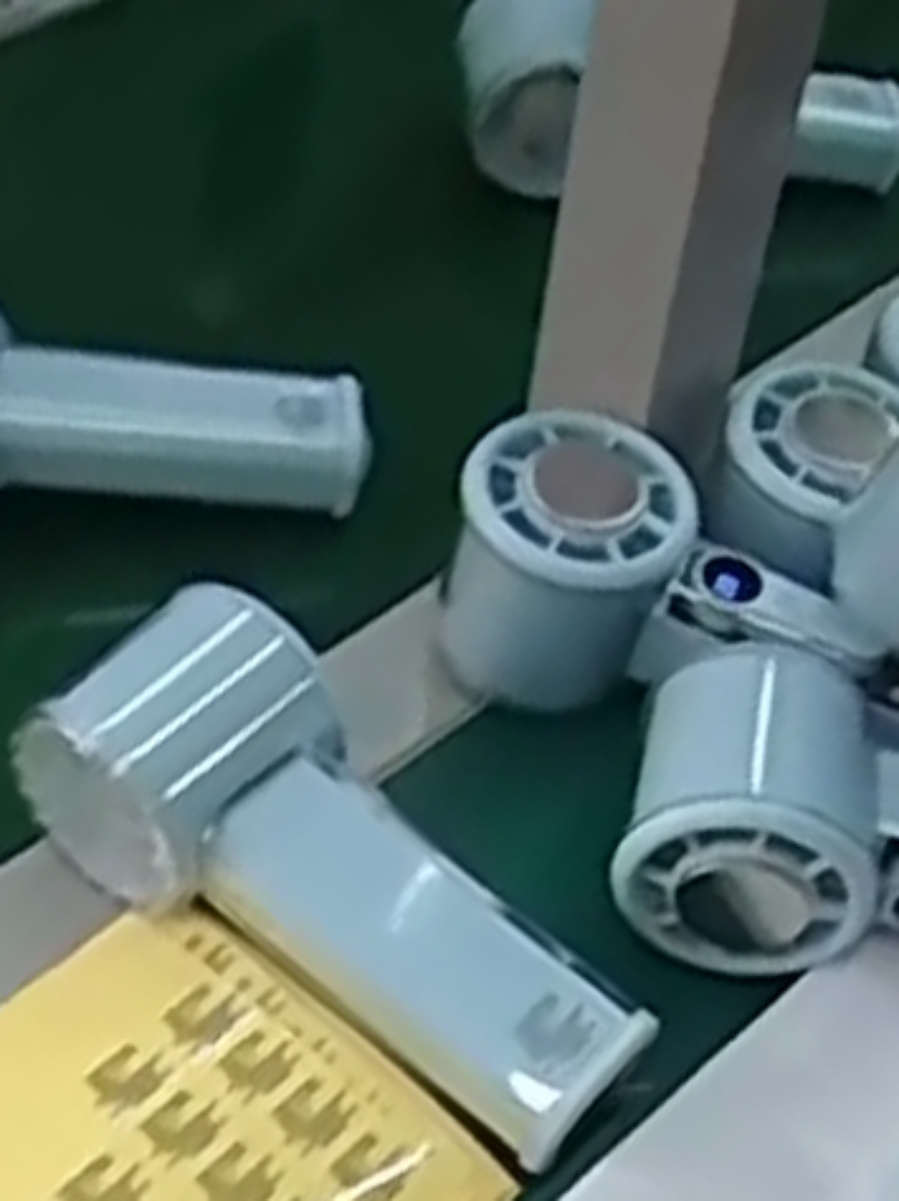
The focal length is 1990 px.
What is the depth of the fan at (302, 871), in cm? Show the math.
Endpoints: (100, 660), (571, 1132)
Real size ~ 15.0 cm
Size in the image = sqrt((571 - 100)**2 + (1132 - 660)**2) = 667 px
Depth = focal length * real size / size in the image = 1990 * 15.0 / 667 = 44.8 cm
